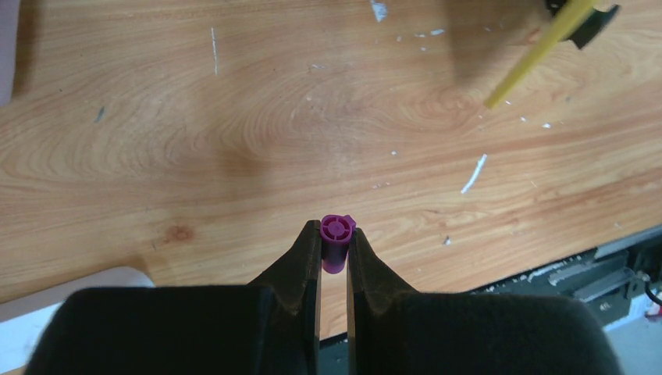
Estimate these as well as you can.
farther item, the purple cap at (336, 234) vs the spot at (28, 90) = spot at (28, 90)
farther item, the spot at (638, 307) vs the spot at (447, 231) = spot at (638, 307)
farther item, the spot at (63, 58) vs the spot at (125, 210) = spot at (125, 210)
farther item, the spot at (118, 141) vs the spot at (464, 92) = spot at (464, 92)
